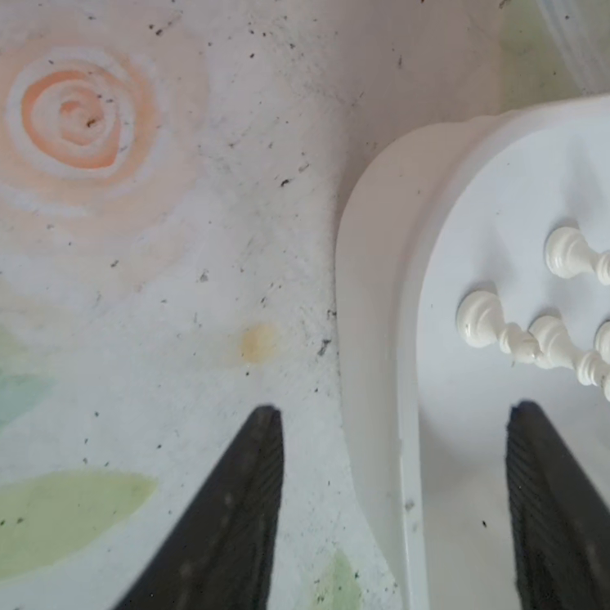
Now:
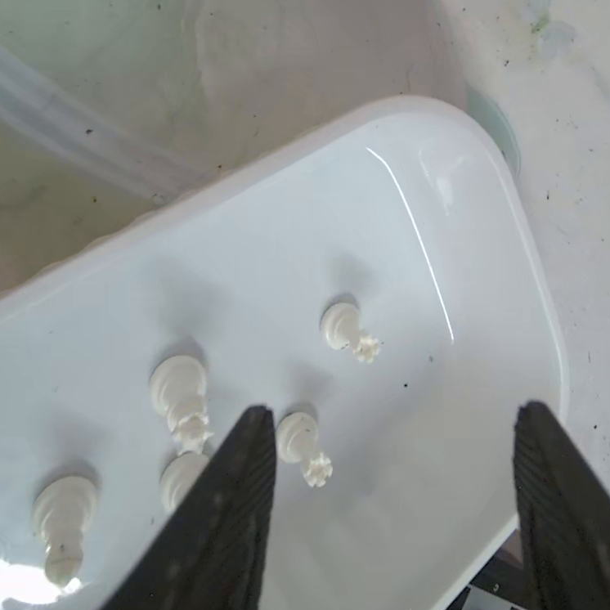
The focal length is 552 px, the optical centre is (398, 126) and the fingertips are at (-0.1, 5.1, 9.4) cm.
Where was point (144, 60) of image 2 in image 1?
out of view
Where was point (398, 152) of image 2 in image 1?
out of view
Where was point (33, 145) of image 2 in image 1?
[537, 11]
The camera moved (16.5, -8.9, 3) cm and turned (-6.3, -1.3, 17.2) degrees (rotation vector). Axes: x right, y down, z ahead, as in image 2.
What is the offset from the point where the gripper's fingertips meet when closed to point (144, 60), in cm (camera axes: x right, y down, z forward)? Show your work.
Same point in image 1: out of view, so can't triangulate
Depth ~ 20.1 cm
Right of the camera ~ -9.2 cm
Down from the camera ~ -2.2 cm
Offset = (right, down, depth) - fingertips = (-9.2, -2.2, 20.1) - (-0.1, 5.1, 9.4) = (-9.1, -7.3, 10.7) cm
Would the fingertips close on that exact spot? no
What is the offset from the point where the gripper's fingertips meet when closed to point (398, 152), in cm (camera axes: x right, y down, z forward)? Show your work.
Same point in image 1: out of view, so can't triangulate
Depth ~ 23.3 cm
Right of the camera = (x - centre x) * depth / focal length = (398 - 398) * 23.3 / 552 = 0.0 cm
Down from the camera = (y - centre y) * depth / focal length = (152 - 126) * 23.3 / 552 = 1.1 cm
Offset = (right, down, depth) - fingertips = (0.0, 1.1, 23.3) - (-0.1, 5.1, 9.4) = (0.1, -4.0, 13.9) cm
Would the fingertips close on that exact spot? no
